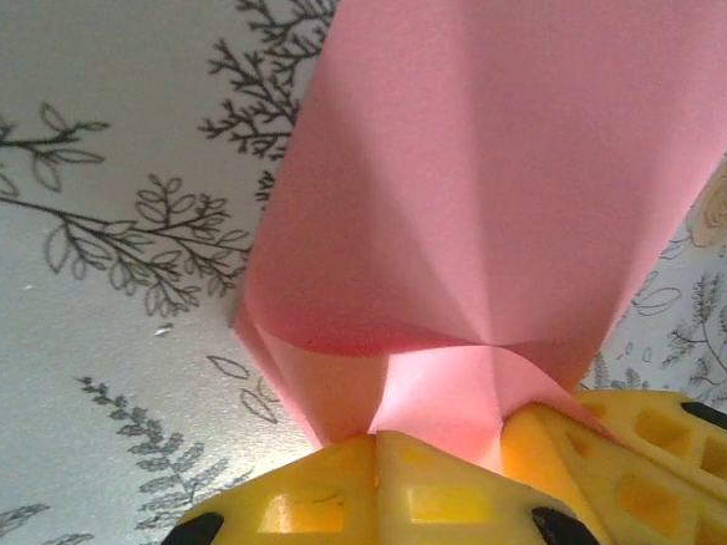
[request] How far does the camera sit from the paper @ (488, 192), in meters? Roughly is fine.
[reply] 0.08 m
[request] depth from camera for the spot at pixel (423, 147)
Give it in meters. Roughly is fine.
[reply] 0.07 m
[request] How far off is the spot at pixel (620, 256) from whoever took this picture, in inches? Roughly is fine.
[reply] 4 in
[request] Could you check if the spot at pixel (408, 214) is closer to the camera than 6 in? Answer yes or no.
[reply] yes
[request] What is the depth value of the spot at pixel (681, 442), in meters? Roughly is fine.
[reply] 0.10 m
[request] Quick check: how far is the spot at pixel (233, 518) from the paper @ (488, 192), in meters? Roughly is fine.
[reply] 0.06 m
